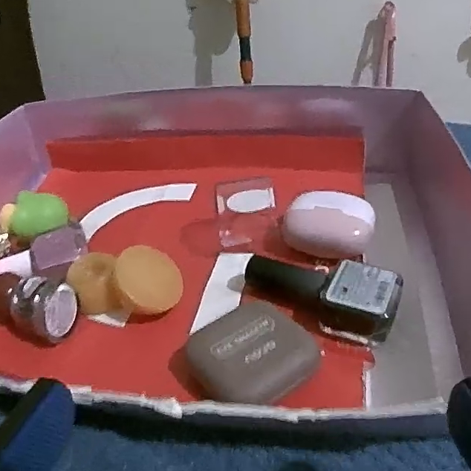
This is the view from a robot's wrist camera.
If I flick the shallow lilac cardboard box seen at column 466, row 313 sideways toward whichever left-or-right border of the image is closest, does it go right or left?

right

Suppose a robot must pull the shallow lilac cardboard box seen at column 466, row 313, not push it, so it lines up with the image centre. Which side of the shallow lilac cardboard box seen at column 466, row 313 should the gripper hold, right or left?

left

